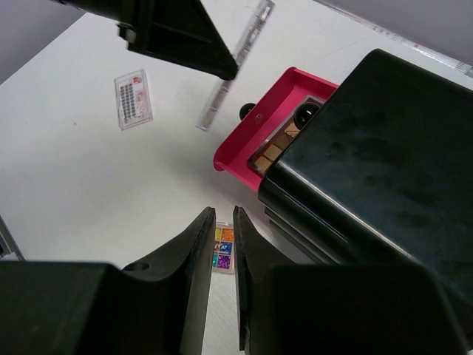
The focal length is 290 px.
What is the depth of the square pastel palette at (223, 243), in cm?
40.8
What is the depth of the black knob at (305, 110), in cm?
29.0
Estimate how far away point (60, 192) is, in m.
0.51
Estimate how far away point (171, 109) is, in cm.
52.6
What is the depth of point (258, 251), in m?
0.09
